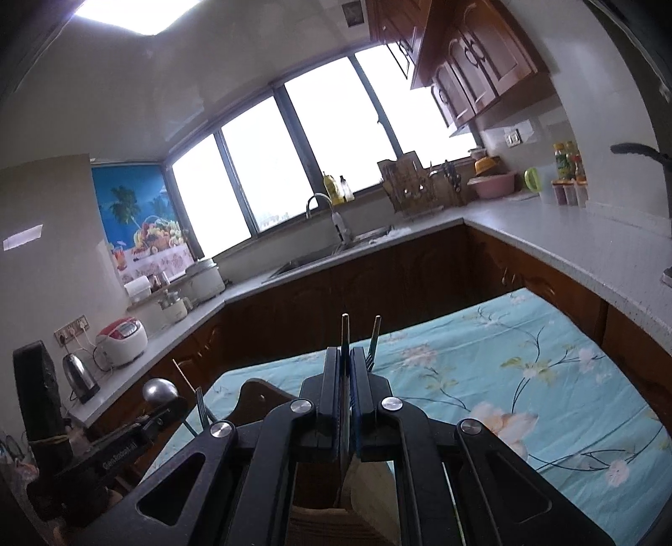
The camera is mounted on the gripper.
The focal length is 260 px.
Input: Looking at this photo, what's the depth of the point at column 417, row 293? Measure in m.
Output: 1.148 meters
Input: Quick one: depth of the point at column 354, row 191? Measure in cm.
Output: 166.2 centimeters
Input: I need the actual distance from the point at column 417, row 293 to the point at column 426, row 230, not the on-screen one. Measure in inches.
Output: 11.3 inches
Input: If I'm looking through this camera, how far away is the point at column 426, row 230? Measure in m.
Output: 1.059 meters
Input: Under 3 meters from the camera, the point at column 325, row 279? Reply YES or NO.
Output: YES
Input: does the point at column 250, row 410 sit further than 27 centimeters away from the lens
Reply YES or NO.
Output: NO
